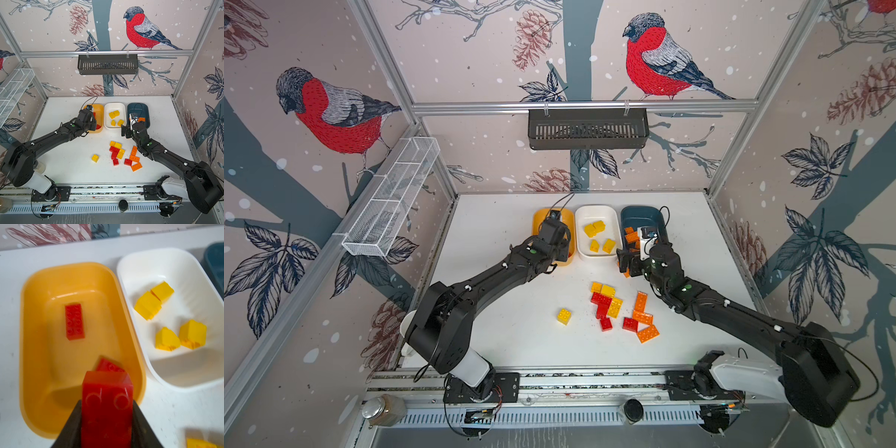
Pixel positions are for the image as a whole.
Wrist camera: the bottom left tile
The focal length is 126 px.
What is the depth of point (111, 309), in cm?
26.6
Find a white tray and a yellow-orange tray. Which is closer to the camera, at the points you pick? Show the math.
White tray: at (185, 282), depth ≈ 27.1 cm
Yellow-orange tray: at (35, 349), depth ≈ 20.3 cm
Depths: 20.3 < 27.1
Closer: yellow-orange tray
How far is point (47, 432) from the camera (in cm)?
14.3
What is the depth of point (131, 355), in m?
0.197
